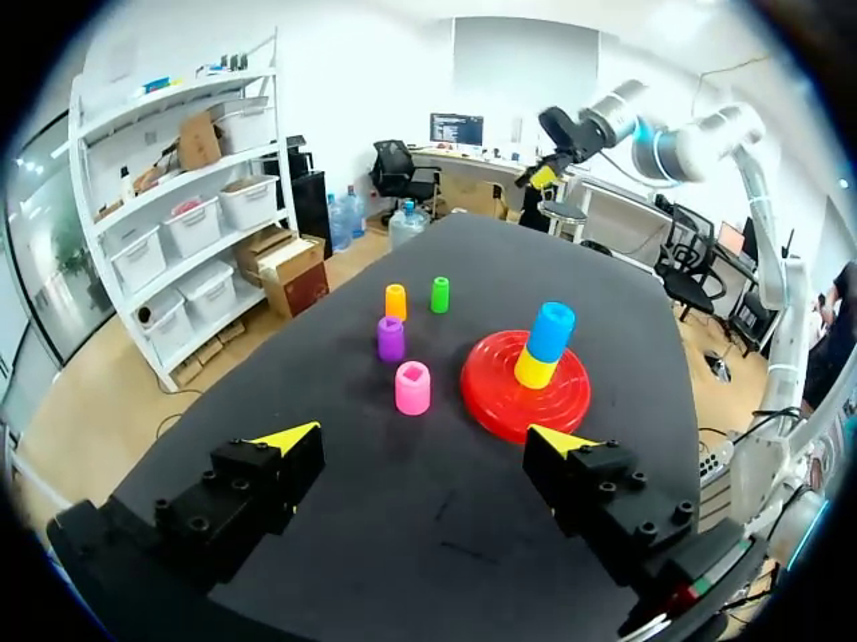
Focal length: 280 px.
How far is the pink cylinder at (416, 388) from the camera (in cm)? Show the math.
Real span ~ 3.7 cm
Edge pixels: (395, 388), (430, 388)
Span in pixels = 430 - 395 = 35 px
Distance = focal length * real span / span in pixels = 280 * 3.7 / 35 = 29.6 cm
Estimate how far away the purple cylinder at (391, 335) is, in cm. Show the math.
Real span ~ 6.0 cm
Edge pixels: (391, 317), (391, 361)
Span in pixels = 361 - 317 = 44 px
Distance = focal length * real span / span in pixels = 280 * 6.0 / 44 = 38.2 cm
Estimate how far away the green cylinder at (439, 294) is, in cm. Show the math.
Real span ~ 6.0 cm
Edge pixels: (439, 277), (439, 313)
Span in pixels = 313 - 277 = 36 px
Distance = focal length * real span / span in pixels = 280 * 6.0 / 36 = 46.7 cm
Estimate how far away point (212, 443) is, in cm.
24.7
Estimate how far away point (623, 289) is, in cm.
59.2
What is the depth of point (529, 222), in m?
2.27
